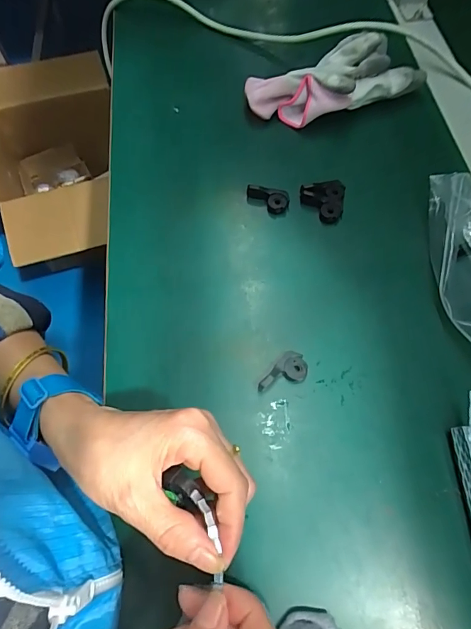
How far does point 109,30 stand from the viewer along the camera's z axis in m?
0.682

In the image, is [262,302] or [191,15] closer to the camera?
[262,302]

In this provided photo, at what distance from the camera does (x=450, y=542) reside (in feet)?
0.963

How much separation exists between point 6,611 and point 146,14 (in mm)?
743

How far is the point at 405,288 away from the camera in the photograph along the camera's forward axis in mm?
375

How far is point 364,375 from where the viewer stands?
0.347 metres

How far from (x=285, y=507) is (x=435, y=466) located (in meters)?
0.121

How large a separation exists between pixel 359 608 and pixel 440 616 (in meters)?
0.055

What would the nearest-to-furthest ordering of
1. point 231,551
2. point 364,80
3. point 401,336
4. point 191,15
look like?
point 231,551, point 401,336, point 364,80, point 191,15

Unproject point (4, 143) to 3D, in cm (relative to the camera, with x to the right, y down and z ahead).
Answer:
(-71.6, -53.1, 124.3)

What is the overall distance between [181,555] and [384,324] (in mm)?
262

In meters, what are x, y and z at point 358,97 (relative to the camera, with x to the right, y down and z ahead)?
(0.139, -0.244, 0.451)

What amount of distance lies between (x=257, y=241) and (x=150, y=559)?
294 mm

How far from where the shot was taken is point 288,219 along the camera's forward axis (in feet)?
1.377

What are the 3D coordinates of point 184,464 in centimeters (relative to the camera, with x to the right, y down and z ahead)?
(-2.6, 7.6, 20.4)

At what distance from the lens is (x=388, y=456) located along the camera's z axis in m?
0.318

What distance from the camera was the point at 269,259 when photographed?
15.61 inches

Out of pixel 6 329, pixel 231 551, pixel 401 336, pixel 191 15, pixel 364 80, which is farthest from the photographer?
pixel 191 15

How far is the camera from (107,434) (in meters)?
0.207

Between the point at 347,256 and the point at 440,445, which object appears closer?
the point at 440,445

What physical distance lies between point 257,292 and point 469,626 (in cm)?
29.4

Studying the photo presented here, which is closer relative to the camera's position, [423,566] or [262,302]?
[423,566]

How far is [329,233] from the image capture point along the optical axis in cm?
40.8
